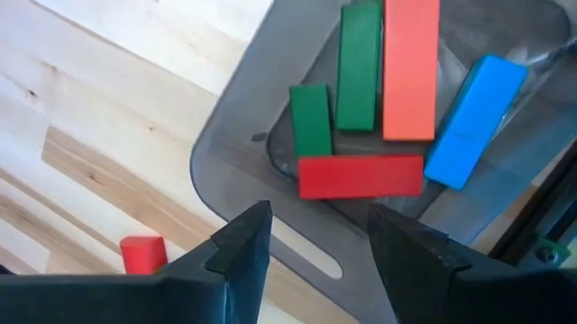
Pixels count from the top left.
A guess about which side of the green bar at <361, 14> the blue bar at <496, 77> is on turned out incorrect. Which side was guessed, left or right? -> left
Which of the image's two halves, right or left, should you print if you want the blue bar at <496, 77> out of the print? -> left
Going from the top of the image toward the bottom, which do you get to later: the blue bar at <496, 77> or the red block at <337, 176>? -> the red block
Sharing only one half of the picture, left or right, which half would mostly leave out the orange-red bar at <411, 14>? -> left
In image coordinates where y increases downward, which object has the bigger y value: the red block at <337, 176> or the orange-red bar at <411, 14>? -> the red block
